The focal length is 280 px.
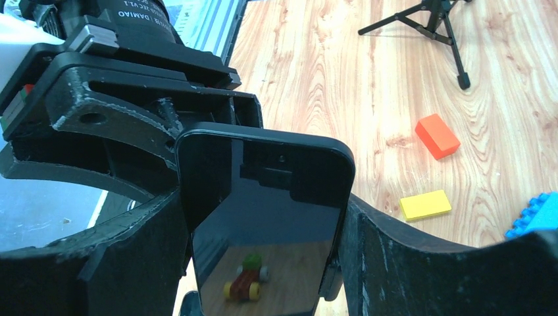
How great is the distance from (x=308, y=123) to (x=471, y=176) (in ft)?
0.714

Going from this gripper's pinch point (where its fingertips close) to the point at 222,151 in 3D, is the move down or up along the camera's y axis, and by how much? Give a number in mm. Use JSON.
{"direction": "up", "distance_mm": 20}

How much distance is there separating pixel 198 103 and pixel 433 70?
0.398m

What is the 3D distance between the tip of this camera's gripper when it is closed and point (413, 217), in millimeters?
242

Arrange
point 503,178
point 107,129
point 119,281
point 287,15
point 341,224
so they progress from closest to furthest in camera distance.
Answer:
point 119,281, point 107,129, point 341,224, point 503,178, point 287,15

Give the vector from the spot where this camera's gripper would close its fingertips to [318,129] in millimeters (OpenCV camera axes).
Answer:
(68, -57, 264)

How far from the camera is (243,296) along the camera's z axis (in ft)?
0.511

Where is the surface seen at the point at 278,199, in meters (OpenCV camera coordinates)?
(0.001, 0.018, 0.120)

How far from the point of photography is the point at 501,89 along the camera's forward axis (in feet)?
1.246

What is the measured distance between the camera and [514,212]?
12.30 inches

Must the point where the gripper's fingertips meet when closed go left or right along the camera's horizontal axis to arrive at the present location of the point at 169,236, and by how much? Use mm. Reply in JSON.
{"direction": "left", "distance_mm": 36}

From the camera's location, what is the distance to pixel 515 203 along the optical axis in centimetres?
31.6

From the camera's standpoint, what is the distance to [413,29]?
45.6 cm

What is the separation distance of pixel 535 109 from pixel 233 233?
1.407 feet

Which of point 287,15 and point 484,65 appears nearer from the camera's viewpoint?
point 484,65

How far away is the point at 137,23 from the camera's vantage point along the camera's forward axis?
12.6 centimetres

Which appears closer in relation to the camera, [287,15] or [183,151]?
[183,151]

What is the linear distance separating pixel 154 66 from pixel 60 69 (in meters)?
0.036

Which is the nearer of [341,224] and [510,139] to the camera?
[341,224]

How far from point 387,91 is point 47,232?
0.555m

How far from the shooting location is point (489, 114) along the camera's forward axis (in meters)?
0.368

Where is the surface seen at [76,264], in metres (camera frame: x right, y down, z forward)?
(-0.044, 0.024, 0.062)

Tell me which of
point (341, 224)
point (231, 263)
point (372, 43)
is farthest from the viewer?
point (372, 43)

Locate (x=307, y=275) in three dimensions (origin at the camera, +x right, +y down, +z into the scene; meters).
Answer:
(0.016, 0.060, 0.142)

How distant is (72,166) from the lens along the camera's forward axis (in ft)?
0.392

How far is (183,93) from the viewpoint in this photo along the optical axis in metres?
0.127

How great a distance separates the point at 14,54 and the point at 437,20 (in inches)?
19.01
